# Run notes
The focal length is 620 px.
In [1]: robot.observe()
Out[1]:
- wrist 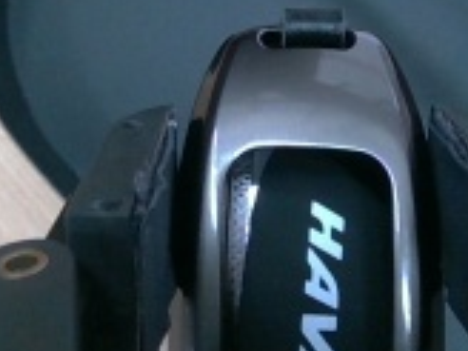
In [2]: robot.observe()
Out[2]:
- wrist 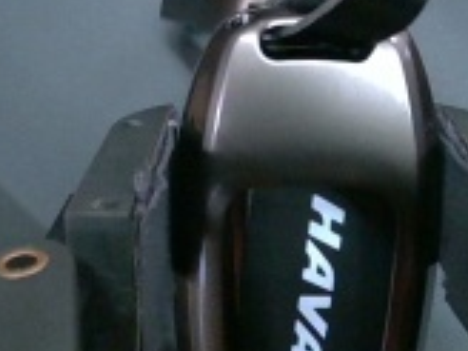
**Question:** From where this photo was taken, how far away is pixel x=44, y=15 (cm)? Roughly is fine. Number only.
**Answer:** 14

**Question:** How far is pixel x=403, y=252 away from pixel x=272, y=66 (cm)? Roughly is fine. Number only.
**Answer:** 3

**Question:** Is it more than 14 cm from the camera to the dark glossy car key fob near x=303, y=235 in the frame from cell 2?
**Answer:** no

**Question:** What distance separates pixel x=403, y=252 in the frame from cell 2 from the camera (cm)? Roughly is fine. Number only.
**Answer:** 9

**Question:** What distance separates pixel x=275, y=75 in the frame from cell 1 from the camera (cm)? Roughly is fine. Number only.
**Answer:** 10

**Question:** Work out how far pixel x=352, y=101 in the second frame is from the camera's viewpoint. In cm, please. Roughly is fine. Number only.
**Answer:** 9

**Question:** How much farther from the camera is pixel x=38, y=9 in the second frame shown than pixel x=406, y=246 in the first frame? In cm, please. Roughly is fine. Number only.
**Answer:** 6

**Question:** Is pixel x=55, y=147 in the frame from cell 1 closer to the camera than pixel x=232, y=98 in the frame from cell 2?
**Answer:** no

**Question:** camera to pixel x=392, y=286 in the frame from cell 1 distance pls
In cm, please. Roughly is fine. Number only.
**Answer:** 8

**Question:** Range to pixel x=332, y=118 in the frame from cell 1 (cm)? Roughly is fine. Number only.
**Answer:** 9

